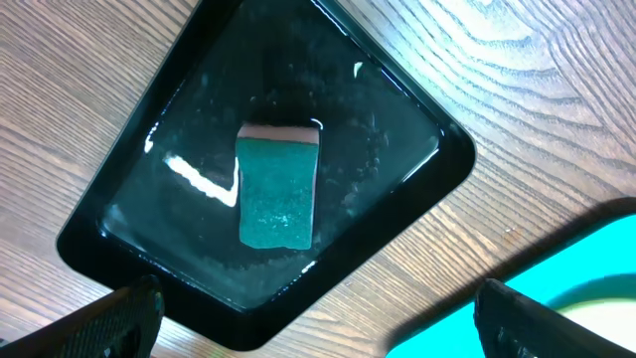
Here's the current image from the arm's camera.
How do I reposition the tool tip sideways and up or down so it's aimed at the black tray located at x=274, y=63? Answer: Left: 0.029 meters, up: 0.047 meters
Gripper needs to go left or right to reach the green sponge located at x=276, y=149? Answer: Left
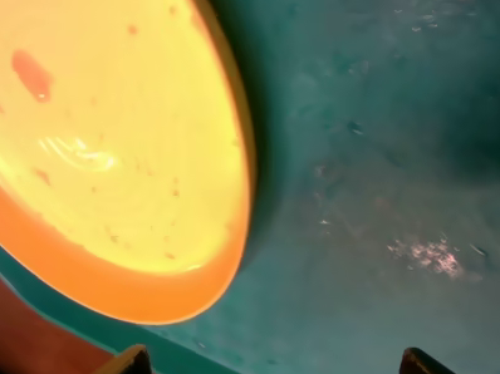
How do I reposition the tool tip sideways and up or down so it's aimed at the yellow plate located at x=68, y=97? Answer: Left: 0.084 meters, up: 0.048 meters
